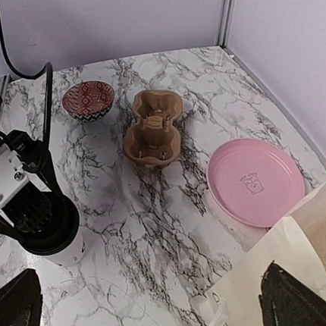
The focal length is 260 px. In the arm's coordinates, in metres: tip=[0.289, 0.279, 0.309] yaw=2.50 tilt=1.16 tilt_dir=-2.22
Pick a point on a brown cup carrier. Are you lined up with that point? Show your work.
Brown cup carrier: pixel (154, 126)
Where the gripper would land if lowered vertically: (147, 325)
Gap right in the picture ~ 0.015 m
Gap up in the picture ~ 0.354 m
Picture right, in the arm's axes = (cos(yaw), sin(yaw)) = (cos(2.50), sin(2.50)) = (-0.801, 0.598)
Picture up, in the arm's axes = (-sin(yaw), cos(yaw)) = (-0.598, -0.801)
Move = gap right * picture right + gap up * picture up = 0.015 * (-0.801, 0.598) + 0.354 * (-0.598, -0.801) = (-0.224, -0.275) m
Goal = tip + move = (0.289, 0.279) + (-0.224, -0.275) = (0.065, 0.004) m
Length of the move = sqrt((-0.224)**2 + (-0.275)**2) = 0.355 m
Lined up (within 0.02 m)? 0.355 >= 0.02, so no
